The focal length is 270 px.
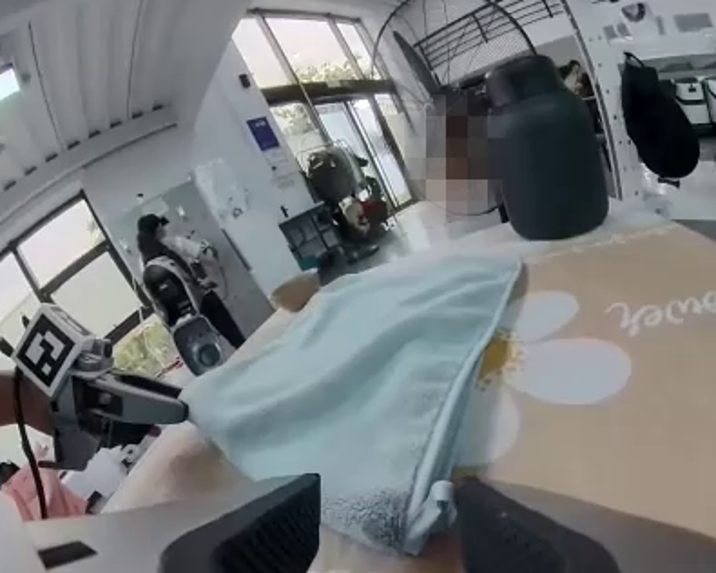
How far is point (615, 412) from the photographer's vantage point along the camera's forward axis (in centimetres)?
9.1

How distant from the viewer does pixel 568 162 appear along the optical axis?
0.249m

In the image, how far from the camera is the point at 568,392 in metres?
0.117

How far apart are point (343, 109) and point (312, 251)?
9.953ft

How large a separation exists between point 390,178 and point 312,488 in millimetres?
5695

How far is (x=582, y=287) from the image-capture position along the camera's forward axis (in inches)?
7.55

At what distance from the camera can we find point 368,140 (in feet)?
16.554

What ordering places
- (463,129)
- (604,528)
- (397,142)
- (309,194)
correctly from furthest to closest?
(397,142), (309,194), (463,129), (604,528)

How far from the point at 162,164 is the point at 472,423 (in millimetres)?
3682

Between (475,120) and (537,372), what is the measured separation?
0.334 meters

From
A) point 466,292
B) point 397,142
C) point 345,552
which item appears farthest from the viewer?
point 397,142

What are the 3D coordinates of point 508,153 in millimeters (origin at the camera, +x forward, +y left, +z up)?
(294, -174, 167)

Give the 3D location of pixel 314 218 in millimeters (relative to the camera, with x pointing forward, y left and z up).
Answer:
(3728, 586, 922)

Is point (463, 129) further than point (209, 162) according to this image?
No

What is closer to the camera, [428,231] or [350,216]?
[428,231]

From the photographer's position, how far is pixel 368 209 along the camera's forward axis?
418.8 centimetres

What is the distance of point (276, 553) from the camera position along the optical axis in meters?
0.061

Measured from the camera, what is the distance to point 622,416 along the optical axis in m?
0.087

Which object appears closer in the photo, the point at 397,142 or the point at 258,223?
the point at 258,223

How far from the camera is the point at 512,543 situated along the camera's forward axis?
47 millimetres

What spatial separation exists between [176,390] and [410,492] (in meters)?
0.307

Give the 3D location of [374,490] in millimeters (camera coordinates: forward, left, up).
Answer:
(107, -6, -96)

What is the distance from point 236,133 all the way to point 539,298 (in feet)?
12.920
